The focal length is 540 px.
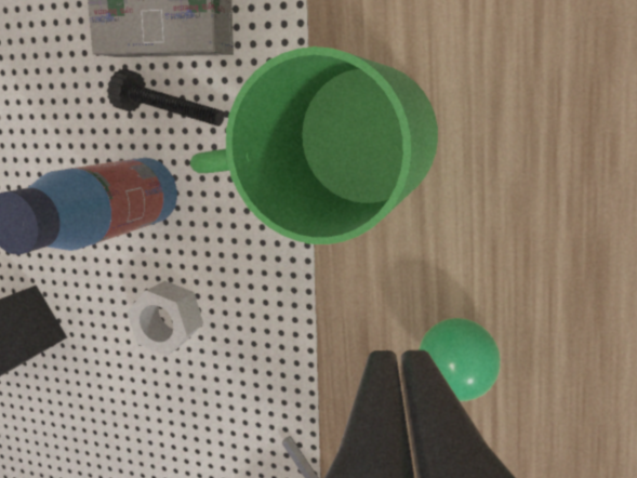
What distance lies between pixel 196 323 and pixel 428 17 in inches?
9.03

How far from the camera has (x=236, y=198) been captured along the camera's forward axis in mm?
327

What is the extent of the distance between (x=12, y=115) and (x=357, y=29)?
0.244 meters

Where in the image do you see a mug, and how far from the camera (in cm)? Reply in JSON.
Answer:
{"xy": [326, 144], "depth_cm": 29.6}

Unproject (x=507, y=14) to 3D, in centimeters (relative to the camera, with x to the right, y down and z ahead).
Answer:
(9.3, -11.0, 25.6)

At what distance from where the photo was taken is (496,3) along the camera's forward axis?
256 mm

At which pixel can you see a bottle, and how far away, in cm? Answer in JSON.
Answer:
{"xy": [82, 206], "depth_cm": 27.0}

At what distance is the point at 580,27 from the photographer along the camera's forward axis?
247 millimetres

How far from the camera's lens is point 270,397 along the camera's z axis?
0.353 m

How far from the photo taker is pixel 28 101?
0.361 m

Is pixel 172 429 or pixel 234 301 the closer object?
pixel 234 301

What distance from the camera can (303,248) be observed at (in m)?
0.321

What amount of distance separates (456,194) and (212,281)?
0.536 feet

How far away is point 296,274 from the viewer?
32.6 centimetres

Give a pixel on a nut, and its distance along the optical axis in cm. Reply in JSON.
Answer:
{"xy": [153, 322], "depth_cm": 35.9}

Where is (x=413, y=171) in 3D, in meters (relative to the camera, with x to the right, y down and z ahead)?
(0.039, -0.028, 0.216)

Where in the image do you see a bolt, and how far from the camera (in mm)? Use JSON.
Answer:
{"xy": [135, 93], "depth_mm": 314}

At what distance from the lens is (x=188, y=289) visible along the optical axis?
1.163 ft

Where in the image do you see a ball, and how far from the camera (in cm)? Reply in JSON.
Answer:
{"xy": [464, 356], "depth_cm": 26.3}

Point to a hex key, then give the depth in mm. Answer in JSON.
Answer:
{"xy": [302, 463], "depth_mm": 350}
